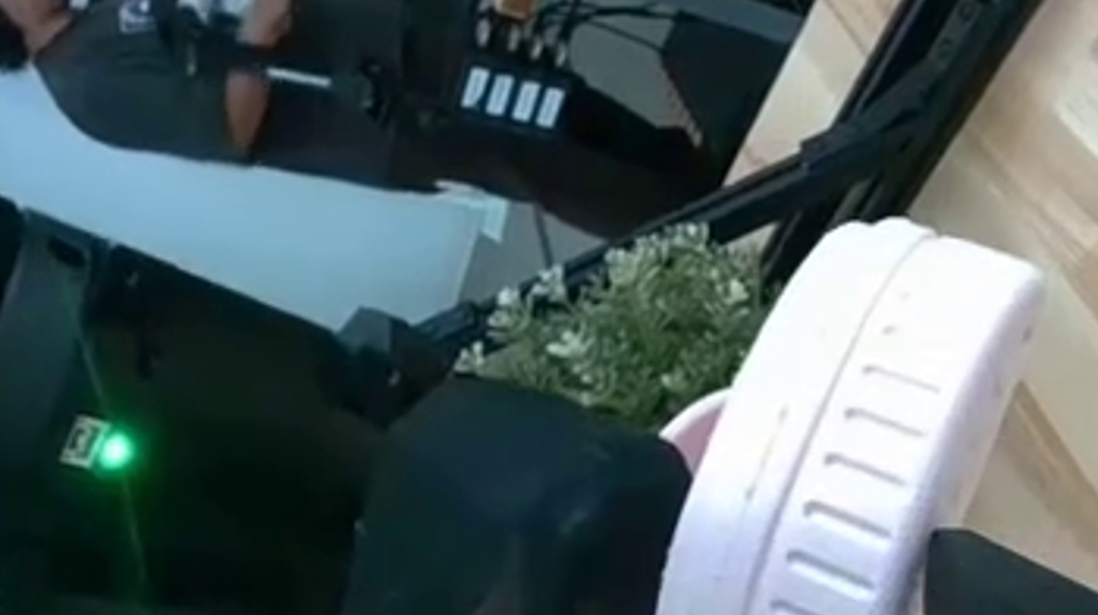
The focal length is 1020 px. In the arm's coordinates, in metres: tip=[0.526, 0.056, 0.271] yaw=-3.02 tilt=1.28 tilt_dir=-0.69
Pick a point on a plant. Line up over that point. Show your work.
Plant: at (635, 349)
Where the gripper would land: (771, 568)
Error right in the picture ≈ -0.253 m
Error up in the picture ≈ 0.155 m
Picture right, in the arm's axes = (cos(yaw), sin(yaw)) = (cos(-3.02), sin(-3.02)) = (-0.993, -0.121)
Picture up, in the arm's axes = (-sin(yaw), cos(yaw)) = (0.121, -0.993)
Move = error right × picture right + error up × picture up = -0.253 × (-0.993, -0.121) + 0.155 × (0.121, -0.993) = (0.270, -0.123) m
Target = tip + move = (0.526, 0.056) + (0.270, -0.123) = (0.796, -0.067) m
Length of the move = √(0.270² + (-0.123)²) = 0.297 m
Lined up before the move (within 0.02 m)? 0.297 ≥ 0.02, so no
